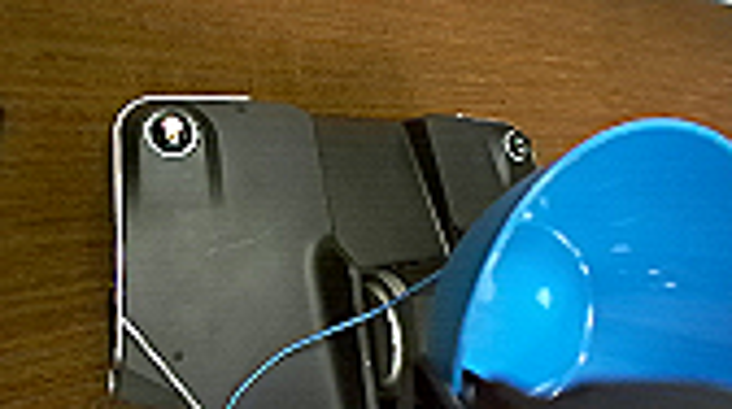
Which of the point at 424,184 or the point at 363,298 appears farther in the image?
the point at 424,184

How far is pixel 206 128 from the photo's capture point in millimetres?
472

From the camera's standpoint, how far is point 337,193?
55.7 centimetres

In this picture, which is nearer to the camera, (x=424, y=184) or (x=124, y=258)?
(x=124, y=258)

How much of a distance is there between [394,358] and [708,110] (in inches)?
54.56

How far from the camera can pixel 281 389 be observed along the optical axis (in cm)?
40.6

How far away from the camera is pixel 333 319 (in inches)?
17.47

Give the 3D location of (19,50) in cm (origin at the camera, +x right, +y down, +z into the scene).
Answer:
(-48.8, -21.8, 55.5)

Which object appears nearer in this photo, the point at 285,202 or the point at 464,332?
the point at 464,332

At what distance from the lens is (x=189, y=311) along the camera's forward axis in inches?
15.87

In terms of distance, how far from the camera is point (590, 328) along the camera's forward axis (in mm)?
207

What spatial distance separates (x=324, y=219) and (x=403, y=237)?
13.7 cm

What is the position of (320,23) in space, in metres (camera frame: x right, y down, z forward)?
(-0.095, -0.374, 0.816)

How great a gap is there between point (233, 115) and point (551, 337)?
0.430 meters

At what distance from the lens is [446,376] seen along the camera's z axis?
16.4 cm

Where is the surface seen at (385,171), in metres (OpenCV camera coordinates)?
(0.031, -0.051, 0.618)

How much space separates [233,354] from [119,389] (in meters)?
0.123

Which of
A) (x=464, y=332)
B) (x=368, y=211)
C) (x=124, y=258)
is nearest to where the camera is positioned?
(x=464, y=332)

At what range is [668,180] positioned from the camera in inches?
6.56

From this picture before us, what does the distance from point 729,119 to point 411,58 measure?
1153 mm

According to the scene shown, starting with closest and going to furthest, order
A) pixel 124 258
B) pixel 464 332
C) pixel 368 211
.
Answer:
pixel 464 332, pixel 124 258, pixel 368 211

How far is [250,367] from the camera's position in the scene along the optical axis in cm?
40.5

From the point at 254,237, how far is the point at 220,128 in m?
0.142
